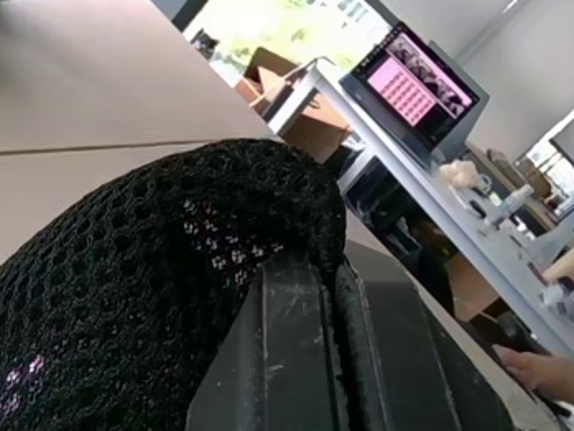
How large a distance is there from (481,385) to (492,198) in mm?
1398

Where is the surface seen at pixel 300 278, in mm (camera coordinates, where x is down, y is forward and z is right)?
(8, 84, 2)

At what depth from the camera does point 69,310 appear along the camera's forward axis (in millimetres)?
96

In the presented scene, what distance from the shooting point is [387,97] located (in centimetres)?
115.6

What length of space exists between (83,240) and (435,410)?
0.212 ft

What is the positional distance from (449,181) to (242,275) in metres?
1.127

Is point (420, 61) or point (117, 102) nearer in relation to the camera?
point (117, 102)

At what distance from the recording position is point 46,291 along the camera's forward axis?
101 mm

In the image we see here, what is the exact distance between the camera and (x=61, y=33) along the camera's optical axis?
41.7 centimetres

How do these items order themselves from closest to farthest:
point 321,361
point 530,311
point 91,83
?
point 321,361 < point 91,83 < point 530,311

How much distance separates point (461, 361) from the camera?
0.234 ft

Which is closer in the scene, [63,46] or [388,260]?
[388,260]

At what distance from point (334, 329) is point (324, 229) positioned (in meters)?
0.021

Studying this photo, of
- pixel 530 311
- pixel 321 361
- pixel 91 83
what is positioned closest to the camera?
pixel 321 361

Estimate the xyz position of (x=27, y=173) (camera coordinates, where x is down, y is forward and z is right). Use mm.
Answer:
(-19, 287, -116)

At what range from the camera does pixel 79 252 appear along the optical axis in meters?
0.103

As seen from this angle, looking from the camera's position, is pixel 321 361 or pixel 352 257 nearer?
pixel 321 361

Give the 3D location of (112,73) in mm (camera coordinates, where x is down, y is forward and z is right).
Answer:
(-96, 434, -117)

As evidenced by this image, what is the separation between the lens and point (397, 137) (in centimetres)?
110.7

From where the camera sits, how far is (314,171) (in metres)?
0.100

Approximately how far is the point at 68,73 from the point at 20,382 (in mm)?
323

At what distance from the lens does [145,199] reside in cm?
10.3
